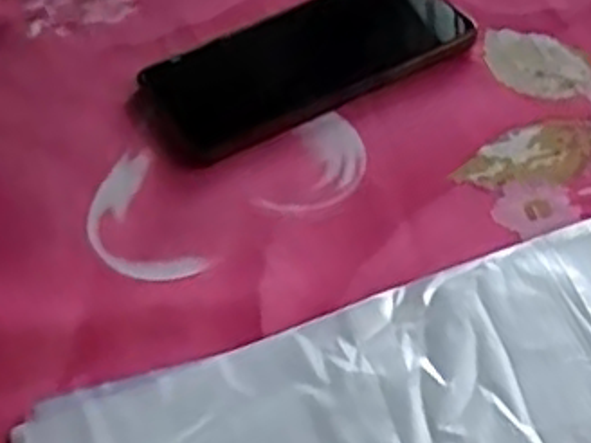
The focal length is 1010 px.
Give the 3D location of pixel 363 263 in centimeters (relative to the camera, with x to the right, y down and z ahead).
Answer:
(2.9, 1.8, 43.1)

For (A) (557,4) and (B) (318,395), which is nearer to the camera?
(B) (318,395)

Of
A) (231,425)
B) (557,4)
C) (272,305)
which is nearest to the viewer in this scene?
(231,425)

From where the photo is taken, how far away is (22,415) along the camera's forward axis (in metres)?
0.401

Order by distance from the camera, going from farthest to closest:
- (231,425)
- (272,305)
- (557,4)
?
(557,4), (272,305), (231,425)

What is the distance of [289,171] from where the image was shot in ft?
1.540

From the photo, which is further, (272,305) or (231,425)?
(272,305)

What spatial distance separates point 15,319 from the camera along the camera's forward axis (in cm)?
43.2

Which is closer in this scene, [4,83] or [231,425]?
[231,425]

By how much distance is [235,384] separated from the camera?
15.31 inches

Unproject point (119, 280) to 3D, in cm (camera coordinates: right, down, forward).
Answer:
(-7.5, 2.5, 43.8)

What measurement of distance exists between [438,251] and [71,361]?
0.517 ft

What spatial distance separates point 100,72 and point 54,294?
6.14 inches

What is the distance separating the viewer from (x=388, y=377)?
38.1cm

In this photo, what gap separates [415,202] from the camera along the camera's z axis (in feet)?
1.474

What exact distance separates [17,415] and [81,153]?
0.145 m

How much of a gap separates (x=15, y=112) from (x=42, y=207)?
87 millimetres

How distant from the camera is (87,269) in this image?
440 millimetres

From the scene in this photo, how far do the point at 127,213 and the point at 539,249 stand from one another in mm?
185

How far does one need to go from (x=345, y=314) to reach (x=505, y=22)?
0.202 m

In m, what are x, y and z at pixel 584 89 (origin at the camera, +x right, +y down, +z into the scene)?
(0.141, -0.065, 0.488)

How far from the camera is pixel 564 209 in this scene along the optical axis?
436 millimetres

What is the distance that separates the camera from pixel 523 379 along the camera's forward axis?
0.376 m
